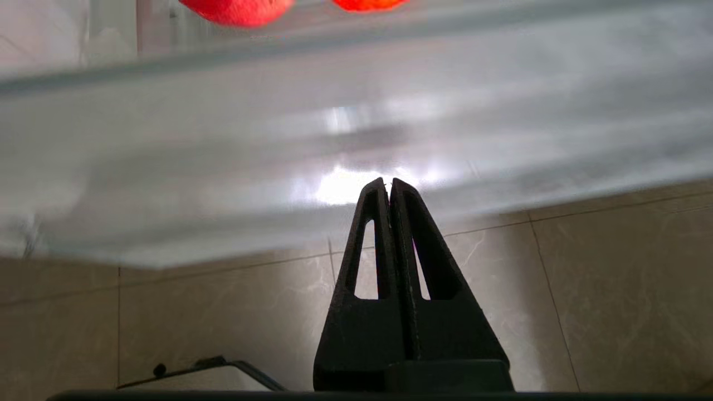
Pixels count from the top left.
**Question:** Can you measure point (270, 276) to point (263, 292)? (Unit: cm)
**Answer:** ~4.8 cm

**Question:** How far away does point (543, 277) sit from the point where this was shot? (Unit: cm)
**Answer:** ~102.5 cm

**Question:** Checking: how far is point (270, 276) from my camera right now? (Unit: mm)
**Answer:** ~1025 mm

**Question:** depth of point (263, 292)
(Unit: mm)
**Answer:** ~1013 mm

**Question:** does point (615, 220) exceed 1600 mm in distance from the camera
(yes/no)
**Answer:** no

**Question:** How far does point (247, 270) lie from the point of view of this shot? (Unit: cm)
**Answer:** ~103.0 cm

